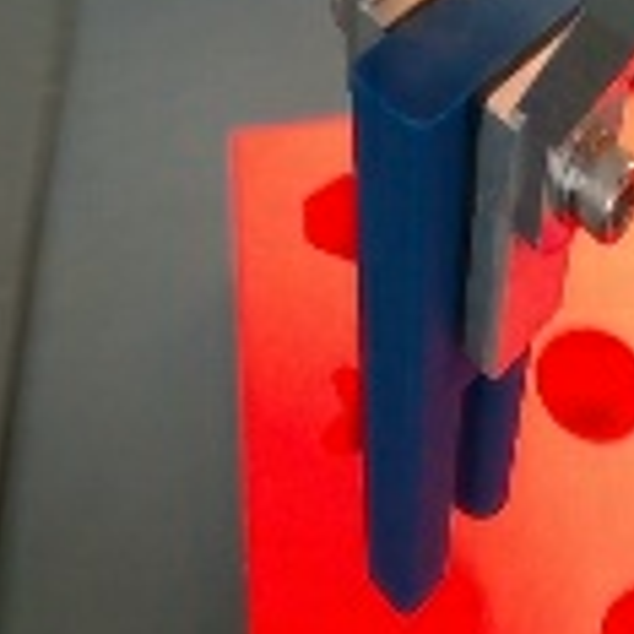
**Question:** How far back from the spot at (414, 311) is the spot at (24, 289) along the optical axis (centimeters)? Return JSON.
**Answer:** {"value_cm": 22.4}

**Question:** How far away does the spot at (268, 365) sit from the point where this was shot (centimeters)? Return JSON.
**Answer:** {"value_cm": 26.7}

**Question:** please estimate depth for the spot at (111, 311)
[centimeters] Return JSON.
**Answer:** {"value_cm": 35.5}

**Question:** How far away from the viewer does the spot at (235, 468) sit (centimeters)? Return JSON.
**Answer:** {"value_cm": 30.8}

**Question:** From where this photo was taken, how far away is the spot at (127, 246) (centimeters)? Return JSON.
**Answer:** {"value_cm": 37.6}

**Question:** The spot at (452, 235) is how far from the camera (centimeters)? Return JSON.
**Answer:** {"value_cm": 12.9}

